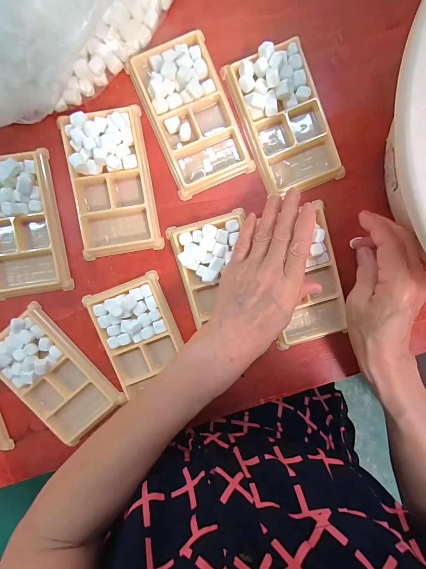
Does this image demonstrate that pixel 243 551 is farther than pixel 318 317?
No

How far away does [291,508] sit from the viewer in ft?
0.655

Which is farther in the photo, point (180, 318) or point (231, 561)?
point (180, 318)

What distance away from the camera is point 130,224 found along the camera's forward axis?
299 mm

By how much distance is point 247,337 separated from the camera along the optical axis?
240 millimetres

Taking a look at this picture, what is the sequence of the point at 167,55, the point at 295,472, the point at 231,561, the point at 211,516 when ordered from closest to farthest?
the point at 231,561, the point at 211,516, the point at 295,472, the point at 167,55

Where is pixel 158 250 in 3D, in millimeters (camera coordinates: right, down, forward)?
(-56, -34, 302)

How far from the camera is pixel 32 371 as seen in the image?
0.290 meters

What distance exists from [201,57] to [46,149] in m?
0.171

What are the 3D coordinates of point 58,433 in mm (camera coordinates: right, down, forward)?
(-161, 157, 304)

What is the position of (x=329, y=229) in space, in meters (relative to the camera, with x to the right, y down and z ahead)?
(0.121, -0.056, 0.296)

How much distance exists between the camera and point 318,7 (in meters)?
0.282

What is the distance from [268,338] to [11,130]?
1.011ft

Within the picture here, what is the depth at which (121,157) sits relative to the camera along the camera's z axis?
11.20 inches

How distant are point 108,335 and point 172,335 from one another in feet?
0.213

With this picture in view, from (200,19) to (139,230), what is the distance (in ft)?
0.686

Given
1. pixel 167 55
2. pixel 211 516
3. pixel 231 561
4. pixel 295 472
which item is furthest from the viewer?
pixel 167 55

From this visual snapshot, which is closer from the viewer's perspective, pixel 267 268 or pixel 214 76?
pixel 267 268

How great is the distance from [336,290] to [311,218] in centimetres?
9.0

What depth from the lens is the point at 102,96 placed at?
289 mm

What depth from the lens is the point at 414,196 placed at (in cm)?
18.3

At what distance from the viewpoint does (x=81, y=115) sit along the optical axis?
0.889ft

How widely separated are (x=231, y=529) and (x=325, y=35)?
16.73 inches
